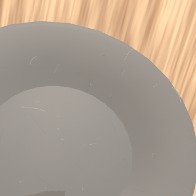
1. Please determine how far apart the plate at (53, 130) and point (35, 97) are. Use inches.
1 in.
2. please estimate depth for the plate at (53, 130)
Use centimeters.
18 cm.
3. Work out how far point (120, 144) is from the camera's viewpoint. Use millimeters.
180 mm.
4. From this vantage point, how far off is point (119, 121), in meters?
0.18 m.
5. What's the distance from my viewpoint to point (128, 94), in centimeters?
16 cm.
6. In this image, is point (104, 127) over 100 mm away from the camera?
Yes.
